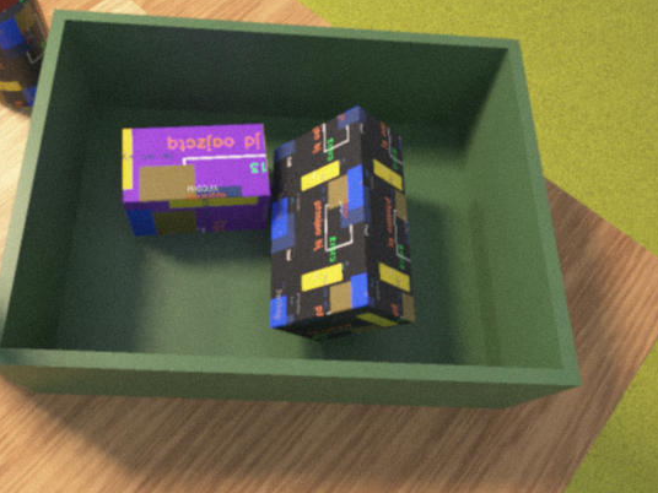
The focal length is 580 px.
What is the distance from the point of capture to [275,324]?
0.468m

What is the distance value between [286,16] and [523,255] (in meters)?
0.382

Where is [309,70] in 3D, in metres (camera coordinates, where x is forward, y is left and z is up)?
(0.540, 0.019, 0.162)

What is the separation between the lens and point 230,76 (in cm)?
54.2

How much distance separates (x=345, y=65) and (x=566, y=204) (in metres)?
0.269

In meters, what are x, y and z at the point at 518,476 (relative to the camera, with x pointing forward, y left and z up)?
(0.504, -0.157, -0.193)

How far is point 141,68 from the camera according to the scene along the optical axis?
52.5cm

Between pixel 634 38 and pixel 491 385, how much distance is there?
71.71 inches

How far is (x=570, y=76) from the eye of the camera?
1785 mm

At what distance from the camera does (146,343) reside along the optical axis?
1.601ft

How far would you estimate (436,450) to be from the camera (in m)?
0.501

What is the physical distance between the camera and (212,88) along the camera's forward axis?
55.7 centimetres

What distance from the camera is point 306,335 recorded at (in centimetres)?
49.3

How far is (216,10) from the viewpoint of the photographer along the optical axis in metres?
0.651

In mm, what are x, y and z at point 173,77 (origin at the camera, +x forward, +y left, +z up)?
(539, 147, 160)
